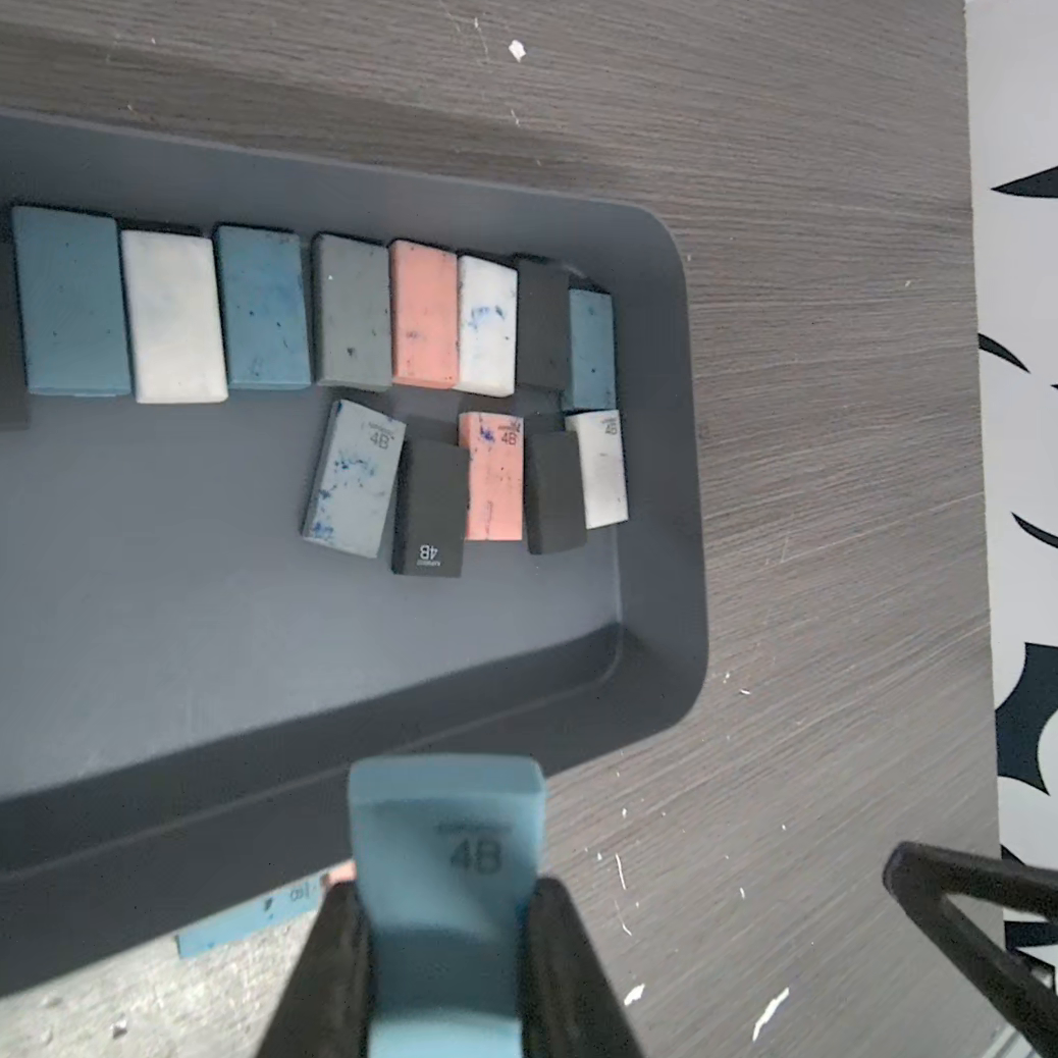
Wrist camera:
Quick check: width of the small light-blue eraser at (263, 287)?
Answer:
25mm.
What width must the gripper clear to close on the speckled eraser at (167, 262)?
Answer:
24mm.
Estimate the true distance between the pink eraser at (487, 431) and the small light-blue eraser at (263, 287).
Answer:
92mm.
